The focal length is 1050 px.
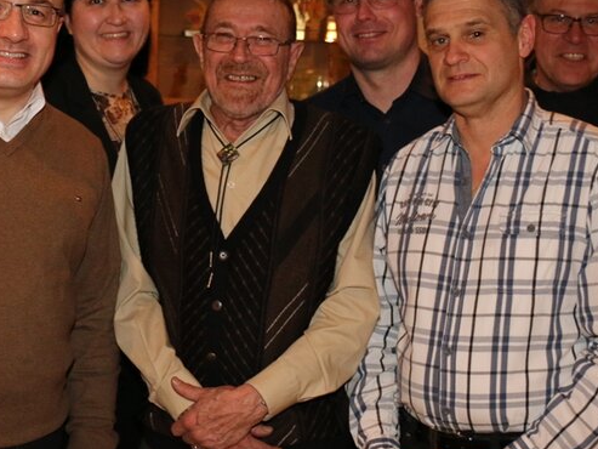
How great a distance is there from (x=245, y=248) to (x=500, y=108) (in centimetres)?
57

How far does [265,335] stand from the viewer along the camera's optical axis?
2108 mm

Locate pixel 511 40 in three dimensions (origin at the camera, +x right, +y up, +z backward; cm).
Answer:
(39, 34, -196)

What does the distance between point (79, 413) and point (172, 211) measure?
45cm

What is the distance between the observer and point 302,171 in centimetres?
216

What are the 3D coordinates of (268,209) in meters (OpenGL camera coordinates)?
(-0.06, 0.03, -2.13)

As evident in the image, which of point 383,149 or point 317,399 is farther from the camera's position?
point 383,149

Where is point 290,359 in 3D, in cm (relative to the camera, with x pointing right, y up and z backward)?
(-2, -26, -205)

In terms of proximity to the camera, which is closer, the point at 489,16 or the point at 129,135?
the point at 489,16

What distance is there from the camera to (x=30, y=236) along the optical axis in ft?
6.23

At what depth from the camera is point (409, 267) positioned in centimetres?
198

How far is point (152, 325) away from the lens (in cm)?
215

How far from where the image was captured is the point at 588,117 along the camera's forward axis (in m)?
2.39

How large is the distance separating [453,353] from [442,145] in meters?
0.42

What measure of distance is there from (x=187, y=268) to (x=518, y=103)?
0.73 m

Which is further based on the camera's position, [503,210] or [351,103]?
[351,103]

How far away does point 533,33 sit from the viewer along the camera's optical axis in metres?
2.01

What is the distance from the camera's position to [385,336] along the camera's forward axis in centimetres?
212

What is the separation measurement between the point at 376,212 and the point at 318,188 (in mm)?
129

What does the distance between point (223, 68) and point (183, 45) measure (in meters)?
4.25

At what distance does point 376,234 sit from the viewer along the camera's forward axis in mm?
2149
